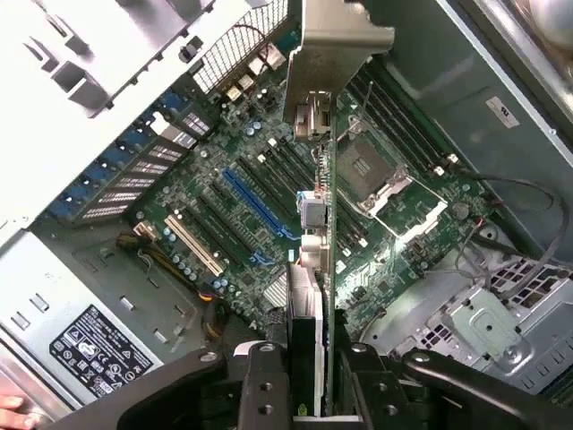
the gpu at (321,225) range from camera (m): 0.137
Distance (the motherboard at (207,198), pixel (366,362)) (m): 0.322
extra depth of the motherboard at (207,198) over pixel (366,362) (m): 0.295
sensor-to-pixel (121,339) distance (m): 0.262
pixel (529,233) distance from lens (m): 0.405
